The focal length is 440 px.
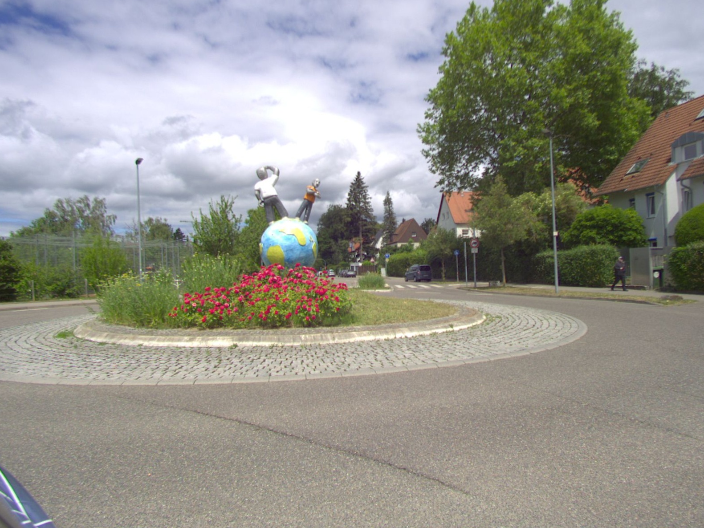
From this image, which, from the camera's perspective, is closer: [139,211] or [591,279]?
[591,279]

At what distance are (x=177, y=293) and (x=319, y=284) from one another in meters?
3.39

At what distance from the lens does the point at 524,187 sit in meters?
38.5

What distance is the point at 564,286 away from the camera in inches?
1083

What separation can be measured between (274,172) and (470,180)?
86.5 ft

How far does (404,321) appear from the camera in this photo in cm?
1017

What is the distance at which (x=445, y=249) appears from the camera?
3981cm

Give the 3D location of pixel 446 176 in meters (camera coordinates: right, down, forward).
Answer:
(9.41, -8.45, 44.05)

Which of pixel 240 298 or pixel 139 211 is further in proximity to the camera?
pixel 139 211

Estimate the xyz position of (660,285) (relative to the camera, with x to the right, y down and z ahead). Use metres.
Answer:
(15.81, 1.07, 22.52)

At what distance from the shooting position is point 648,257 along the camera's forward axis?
2236 centimetres

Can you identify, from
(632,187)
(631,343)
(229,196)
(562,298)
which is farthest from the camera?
(229,196)

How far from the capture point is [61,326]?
1277 cm

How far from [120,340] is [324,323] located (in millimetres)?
4170

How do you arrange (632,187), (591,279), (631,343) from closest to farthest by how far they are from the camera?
1. (631,343)
2. (591,279)
3. (632,187)

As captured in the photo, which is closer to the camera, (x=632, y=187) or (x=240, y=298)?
(x=240, y=298)

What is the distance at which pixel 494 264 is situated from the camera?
1436 inches

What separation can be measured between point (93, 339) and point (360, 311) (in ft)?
19.6

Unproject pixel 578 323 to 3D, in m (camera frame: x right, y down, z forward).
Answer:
(5.48, 1.40, 10.66)

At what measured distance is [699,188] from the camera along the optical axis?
23642 millimetres

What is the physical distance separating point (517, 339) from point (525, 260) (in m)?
25.3

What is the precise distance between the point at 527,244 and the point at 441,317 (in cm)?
2285

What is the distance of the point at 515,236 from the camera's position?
27.1 meters
